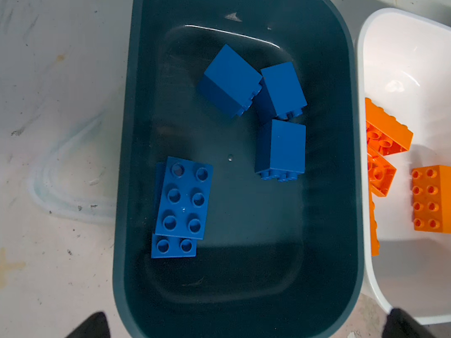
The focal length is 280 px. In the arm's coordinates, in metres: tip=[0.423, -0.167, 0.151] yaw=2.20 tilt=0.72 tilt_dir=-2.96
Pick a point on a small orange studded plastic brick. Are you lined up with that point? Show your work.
Small orange studded plastic brick: at (432, 180)
Spot straight below the gripper: (180, 260)
Gap right in the picture ≈ 0.251 m
Gap up in the picture ≈ 0.062 m
Picture right, in the arm's axes = (cos(yaw), sin(yaw)) = (cos(2.20), sin(2.20)) = (-0.589, 0.808)
Picture up, in the arm's axes = (-sin(yaw), cos(yaw)) = (-0.808, -0.589)
Move = gap right × picture right + gap up × picture up = 0.251 × (-0.589, 0.808) + 0.062 × (-0.808, -0.589) = (-0.198, 0.166) m
Goal = tip + move = (0.423, -0.167) + (-0.198, 0.166) = (0.225, -0.001) m
Distance to move = √((-0.198)² + 0.166²) = 0.258 m
Lined up (within 0.02 m)? 0.258 ≥ 0.02, so no
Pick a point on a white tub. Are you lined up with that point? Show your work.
White tub: at (438, 275)
Spot straight below the gripper: (180, 260)
Gap right in the picture ≈ 0.256 m
Gap up in the picture ≈ -0.028 m
Picture right, in the arm's axes = (cos(yaw), sin(yaw)) = (cos(2.20), sin(2.20)) = (-0.589, 0.808)
Picture up, in the arm's axes = (-sin(yaw), cos(yaw)) = (-0.808, -0.589)
Move = gap right × picture right + gap up × picture up = 0.256 × (-0.589, 0.808) + (-0.028) × (-0.808, -0.589) = (-0.128, 0.223) m
Goal = tip + move = (0.423, -0.167) + (-0.128, 0.223) = (0.295, 0.056) m
Distance to move = √((-0.128)² + 0.223²) = 0.257 m
Lined up (within 0.02 m)? 0.257 ≥ 0.02, so no
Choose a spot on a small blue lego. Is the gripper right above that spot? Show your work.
Small blue lego: at (229, 86)
Spot straight below the gripper: (180, 260)
Gap right in the picture ≈ 0.028 m
Gap up in the picture ≈ 0.124 m
Picture right, in the arm's axes = (cos(yaw), sin(yaw)) = (cos(2.20), sin(2.20)) = (-0.589, 0.808)
Picture up, in the arm's axes = (-sin(yaw), cos(yaw)) = (-0.808, -0.589)
Move = gap right × picture right + gap up × picture up = 0.028 × (-0.589, 0.808) + 0.124 × (-0.808, -0.589) = (-0.117, -0.050) m
Goal = tip + move = (0.423, -0.167) + (-0.117, -0.050) = (0.306, -0.217) m
Distance to move = √((-0.117)² + (-0.050)²) = 0.127 m
Lined up (within 0.02 m)? 0.127 ≥ 0.02, so no
